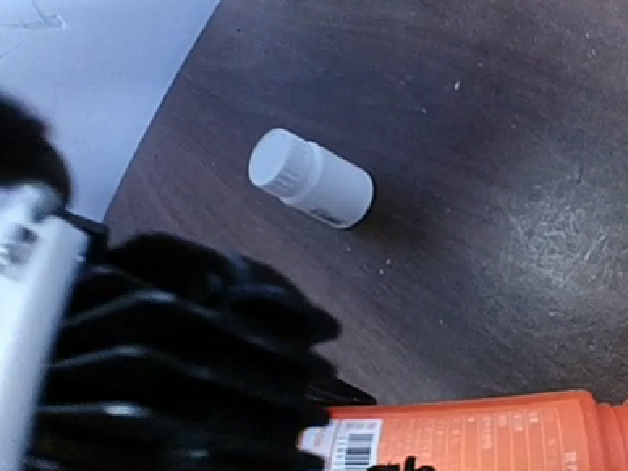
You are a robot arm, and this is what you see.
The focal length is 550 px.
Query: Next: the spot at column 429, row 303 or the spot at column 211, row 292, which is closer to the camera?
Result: the spot at column 211, row 292
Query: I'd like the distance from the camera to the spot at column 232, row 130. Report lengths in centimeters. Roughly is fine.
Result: 41 cm
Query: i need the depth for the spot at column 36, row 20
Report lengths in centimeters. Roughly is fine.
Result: 50 cm
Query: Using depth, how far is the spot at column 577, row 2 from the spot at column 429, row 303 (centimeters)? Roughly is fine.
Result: 16 cm
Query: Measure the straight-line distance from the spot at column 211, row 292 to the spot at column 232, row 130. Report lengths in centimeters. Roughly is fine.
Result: 37 cm
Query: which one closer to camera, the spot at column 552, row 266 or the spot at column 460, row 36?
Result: the spot at column 552, row 266
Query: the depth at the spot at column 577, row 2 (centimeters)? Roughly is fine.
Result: 22 cm
